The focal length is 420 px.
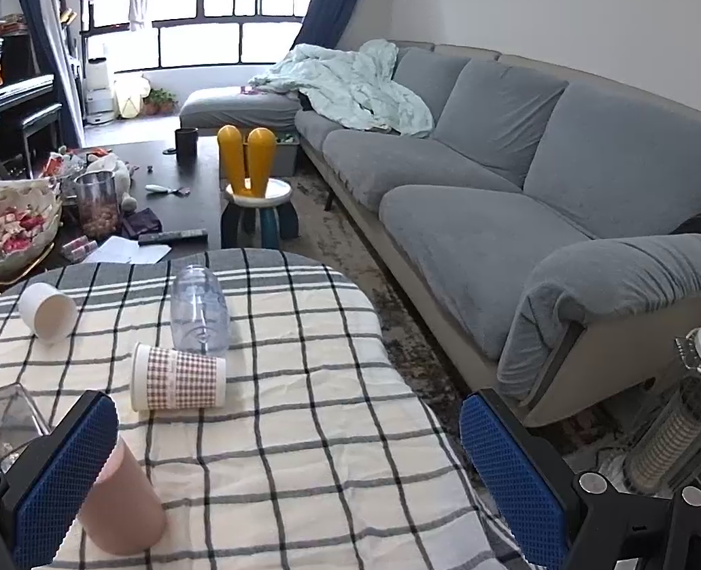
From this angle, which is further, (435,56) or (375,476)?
(435,56)

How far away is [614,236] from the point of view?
1053 mm

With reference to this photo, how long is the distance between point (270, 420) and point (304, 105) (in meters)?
2.31

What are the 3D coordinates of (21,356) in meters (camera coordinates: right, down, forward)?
(-0.409, 0.095, 0.404)

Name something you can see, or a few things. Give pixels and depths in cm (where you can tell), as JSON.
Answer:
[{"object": "grey sofa", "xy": [521, 187]}, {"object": "checked paper cup", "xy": [177, 377], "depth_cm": 36.8}, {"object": "clear square glass", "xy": [11, 420]}, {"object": "small heater", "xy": [691, 420]}, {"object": "white cup", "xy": [48, 311], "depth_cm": 41.4}, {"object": "clear plastic bottle", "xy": [199, 307]}]

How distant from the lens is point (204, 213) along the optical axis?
100.9cm

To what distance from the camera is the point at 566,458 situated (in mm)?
925

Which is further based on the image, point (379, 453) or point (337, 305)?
point (337, 305)

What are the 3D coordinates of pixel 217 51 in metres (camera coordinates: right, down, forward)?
(-1.437, -2.688, 4.091)

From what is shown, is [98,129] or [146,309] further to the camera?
[98,129]

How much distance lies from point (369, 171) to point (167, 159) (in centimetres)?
73.3

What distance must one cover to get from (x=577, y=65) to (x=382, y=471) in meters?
1.78

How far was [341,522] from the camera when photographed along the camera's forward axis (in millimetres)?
320

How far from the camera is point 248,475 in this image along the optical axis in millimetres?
348

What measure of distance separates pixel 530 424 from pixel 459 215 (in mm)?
584

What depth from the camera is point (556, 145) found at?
133.2cm

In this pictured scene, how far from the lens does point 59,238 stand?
80.9 cm

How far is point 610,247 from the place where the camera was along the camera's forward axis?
0.60 metres
